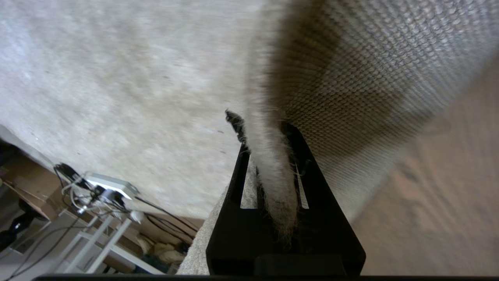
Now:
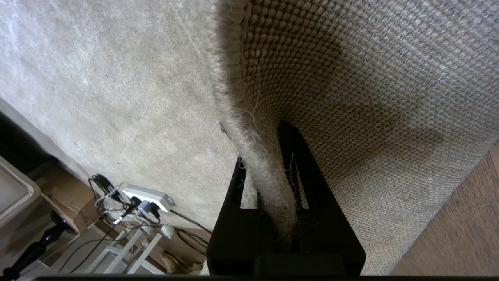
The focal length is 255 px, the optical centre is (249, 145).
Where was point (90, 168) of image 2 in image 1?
[53, 157]
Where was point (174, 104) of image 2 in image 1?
[117, 102]
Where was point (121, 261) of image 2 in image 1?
[95, 245]
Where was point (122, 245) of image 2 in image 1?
[96, 229]
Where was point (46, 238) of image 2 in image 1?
[16, 226]
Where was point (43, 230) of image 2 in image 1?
[11, 218]
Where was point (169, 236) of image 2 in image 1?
[139, 221]
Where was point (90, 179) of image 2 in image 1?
[55, 168]
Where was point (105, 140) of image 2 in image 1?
[61, 132]
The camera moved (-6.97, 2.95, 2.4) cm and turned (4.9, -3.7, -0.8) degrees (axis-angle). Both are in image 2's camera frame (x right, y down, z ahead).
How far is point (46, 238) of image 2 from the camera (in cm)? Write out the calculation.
Same point in image 1: (16, 226)
Lens distortion: small
With the camera's turn undone = (16, 226) rotated by (-4.9, 3.7, 0.8) degrees = (37, 242)
Disparity in x = 37 - 46 = -9 px, too small to triangulate
Depth ≈ 137.2 cm
